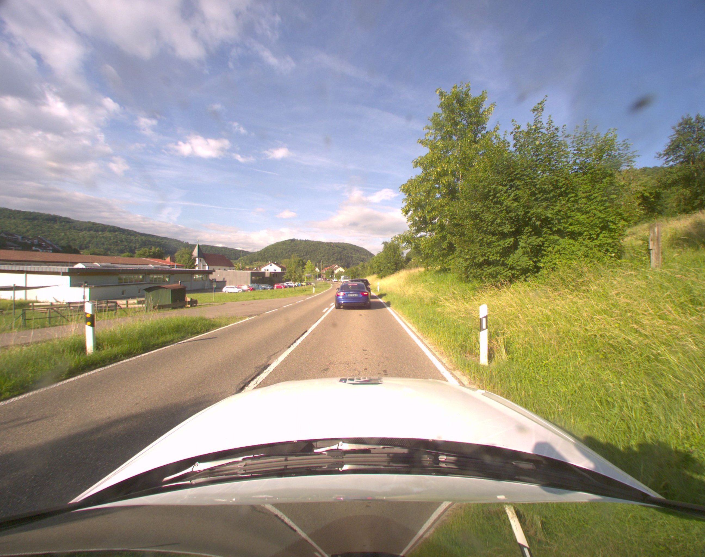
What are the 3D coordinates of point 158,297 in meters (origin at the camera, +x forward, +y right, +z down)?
(19.98, -15.02, 1.54)

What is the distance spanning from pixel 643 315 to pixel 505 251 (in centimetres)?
859

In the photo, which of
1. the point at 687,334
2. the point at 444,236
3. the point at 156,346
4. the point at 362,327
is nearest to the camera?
the point at 687,334

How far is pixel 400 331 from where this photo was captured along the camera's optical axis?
767 centimetres

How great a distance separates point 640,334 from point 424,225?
18.4 metres

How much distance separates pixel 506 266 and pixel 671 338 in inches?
348

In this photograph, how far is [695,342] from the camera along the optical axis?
3.24m

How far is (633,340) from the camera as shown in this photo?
12.3 feet

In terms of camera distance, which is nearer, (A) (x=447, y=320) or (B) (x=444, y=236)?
(A) (x=447, y=320)

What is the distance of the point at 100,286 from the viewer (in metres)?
40.8

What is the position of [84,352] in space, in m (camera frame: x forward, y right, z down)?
(5.07, -5.25, 1.42)

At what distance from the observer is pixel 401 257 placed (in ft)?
170

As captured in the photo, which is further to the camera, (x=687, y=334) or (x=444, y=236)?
(x=444, y=236)

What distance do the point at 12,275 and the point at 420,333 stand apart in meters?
60.8

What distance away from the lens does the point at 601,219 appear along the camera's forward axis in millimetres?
9407

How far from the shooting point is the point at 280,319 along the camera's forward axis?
33.4 ft

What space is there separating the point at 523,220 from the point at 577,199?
2.19 meters

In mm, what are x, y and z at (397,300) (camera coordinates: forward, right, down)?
(16190, 2445, 1431)

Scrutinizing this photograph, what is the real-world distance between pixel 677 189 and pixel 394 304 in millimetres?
31823

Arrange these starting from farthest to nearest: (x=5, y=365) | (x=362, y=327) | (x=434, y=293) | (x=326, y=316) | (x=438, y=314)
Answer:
(x=434, y=293) → (x=326, y=316) → (x=438, y=314) → (x=362, y=327) → (x=5, y=365)

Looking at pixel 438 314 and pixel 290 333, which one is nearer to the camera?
pixel 290 333

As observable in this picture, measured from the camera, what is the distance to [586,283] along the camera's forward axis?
653cm

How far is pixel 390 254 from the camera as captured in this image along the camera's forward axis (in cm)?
5092
